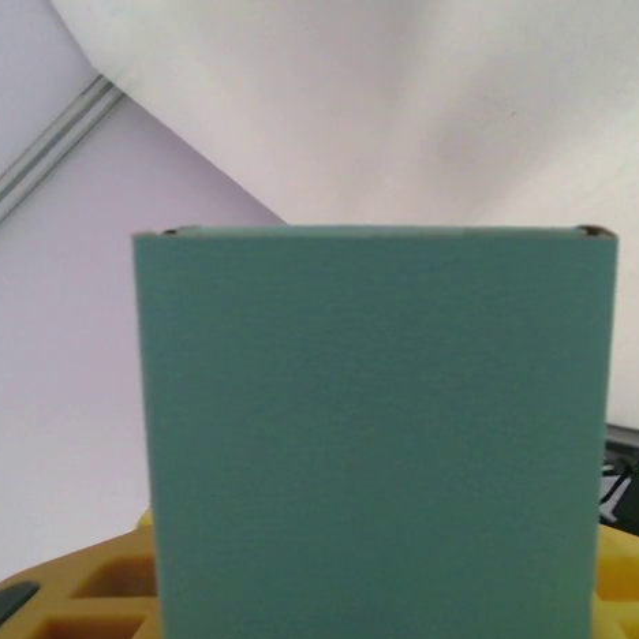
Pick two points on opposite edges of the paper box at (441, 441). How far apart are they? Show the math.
Physical size ≈ 4.4 cm
Edges: (148, 441), (602, 441)
Size in the image = 602 - 148 = 454 px
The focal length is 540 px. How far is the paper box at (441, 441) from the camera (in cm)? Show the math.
Distance = focal length * physical size / size in the image = 540 * 4.4 / 454 = 5.2 cm
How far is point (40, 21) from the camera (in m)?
0.56
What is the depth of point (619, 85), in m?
0.18
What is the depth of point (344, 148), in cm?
37.9
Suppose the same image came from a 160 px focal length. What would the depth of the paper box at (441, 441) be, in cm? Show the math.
Distance = focal length * physical size / size in the image = 160 * 4.4 / 454 = 1.6 cm
